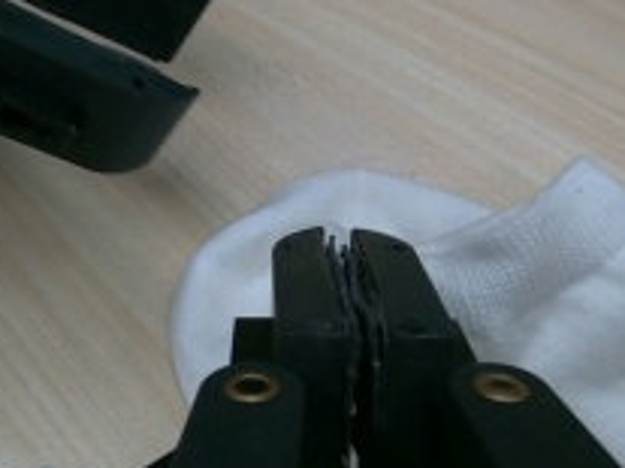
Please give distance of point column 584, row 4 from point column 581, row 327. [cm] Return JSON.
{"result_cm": 12.1}
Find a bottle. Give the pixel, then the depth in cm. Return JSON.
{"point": null, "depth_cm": null}
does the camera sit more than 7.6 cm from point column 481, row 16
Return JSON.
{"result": true}
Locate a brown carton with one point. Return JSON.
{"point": null}
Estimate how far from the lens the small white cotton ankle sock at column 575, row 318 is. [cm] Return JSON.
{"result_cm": 9.4}
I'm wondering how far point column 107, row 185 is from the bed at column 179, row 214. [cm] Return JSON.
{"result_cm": null}
